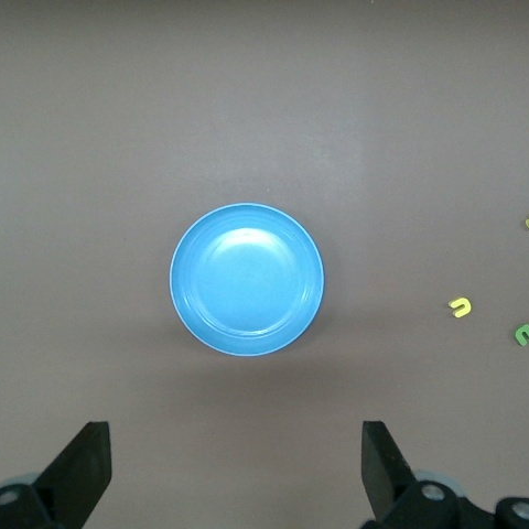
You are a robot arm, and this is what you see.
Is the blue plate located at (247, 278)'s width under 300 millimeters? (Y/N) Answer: Y
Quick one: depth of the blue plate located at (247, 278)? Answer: 0.567 meters
